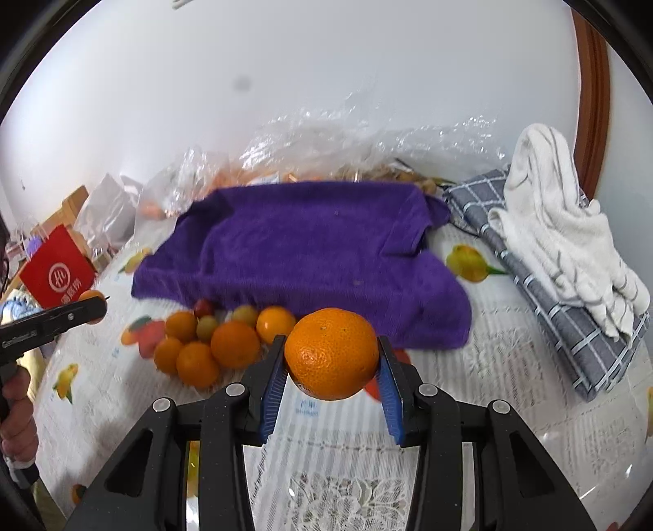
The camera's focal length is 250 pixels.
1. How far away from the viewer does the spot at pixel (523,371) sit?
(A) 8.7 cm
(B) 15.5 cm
B
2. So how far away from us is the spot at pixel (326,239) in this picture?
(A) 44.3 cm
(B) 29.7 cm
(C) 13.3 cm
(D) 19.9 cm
B
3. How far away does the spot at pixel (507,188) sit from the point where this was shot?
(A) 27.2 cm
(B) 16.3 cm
A
